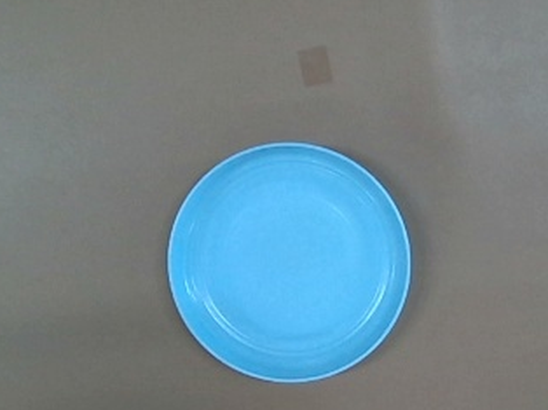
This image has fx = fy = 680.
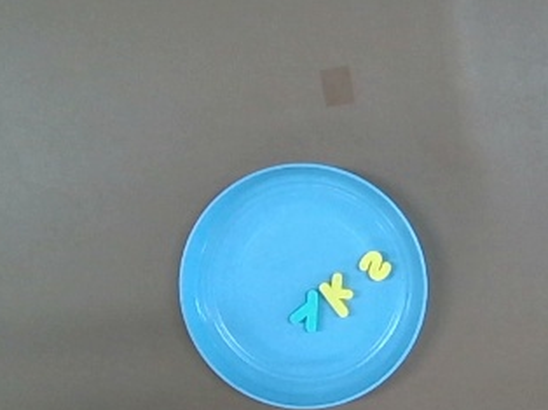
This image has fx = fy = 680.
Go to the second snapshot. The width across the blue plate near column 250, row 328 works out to 7.8 inches.
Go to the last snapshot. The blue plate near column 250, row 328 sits 22.0 inches from the camera.
